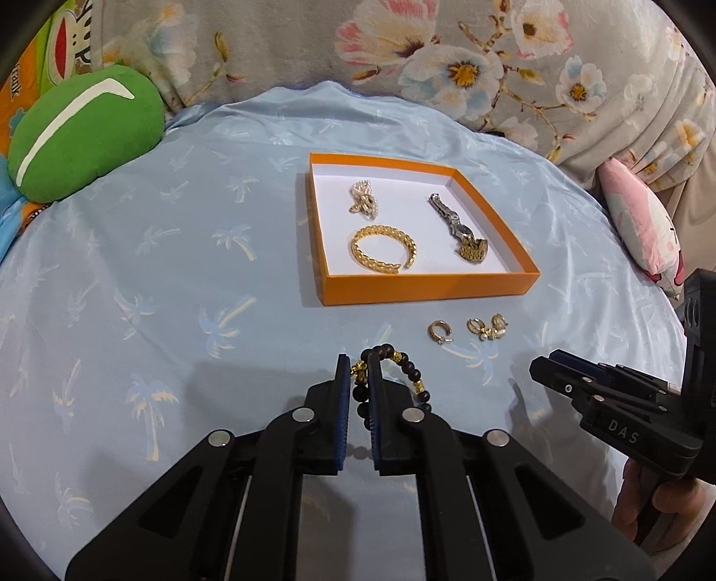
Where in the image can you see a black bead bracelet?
(405, 363)

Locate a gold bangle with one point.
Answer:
[383,250]

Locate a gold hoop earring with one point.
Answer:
[439,332]

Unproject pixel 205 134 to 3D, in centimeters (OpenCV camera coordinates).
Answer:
(-25.2, -25.8, 34.9)

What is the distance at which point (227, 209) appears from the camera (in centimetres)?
25.4

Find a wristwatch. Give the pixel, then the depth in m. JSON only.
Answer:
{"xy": [461, 233], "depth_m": 0.279}

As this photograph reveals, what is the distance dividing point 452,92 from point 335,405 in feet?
2.00

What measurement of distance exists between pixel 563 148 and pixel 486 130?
227 mm

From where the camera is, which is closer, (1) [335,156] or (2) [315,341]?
(2) [315,341]

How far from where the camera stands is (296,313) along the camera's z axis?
0.19 meters

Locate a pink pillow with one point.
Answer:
[640, 223]

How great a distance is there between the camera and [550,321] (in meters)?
0.23

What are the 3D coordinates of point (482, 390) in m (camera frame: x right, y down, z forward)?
(0.088, 0.072, 0.173)

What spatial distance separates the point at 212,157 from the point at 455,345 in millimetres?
376

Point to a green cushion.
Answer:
(85, 133)

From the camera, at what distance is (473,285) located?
214 mm

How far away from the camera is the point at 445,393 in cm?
16.8

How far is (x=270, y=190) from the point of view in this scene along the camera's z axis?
28.8cm

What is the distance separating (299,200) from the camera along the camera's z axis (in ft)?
0.92

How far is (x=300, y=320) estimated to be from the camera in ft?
0.62

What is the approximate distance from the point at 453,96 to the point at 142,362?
652mm

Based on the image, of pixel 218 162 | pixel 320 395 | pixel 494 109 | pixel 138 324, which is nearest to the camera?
pixel 320 395

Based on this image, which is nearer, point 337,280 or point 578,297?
point 337,280
